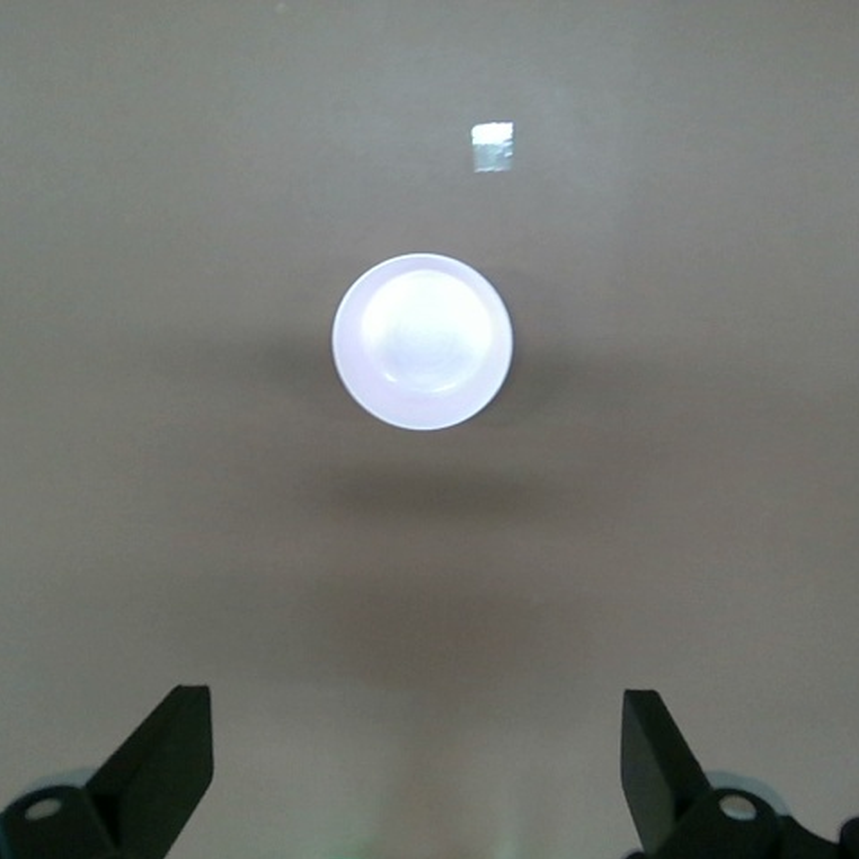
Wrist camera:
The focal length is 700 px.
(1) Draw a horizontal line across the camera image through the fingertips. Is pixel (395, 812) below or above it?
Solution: Below
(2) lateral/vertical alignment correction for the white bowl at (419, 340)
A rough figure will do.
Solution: Left: 23 millimeters, up: 103 millimeters
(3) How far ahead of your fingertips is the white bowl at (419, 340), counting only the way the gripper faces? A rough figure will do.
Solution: About 356 millimeters
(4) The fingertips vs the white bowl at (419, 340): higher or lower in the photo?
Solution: Lower
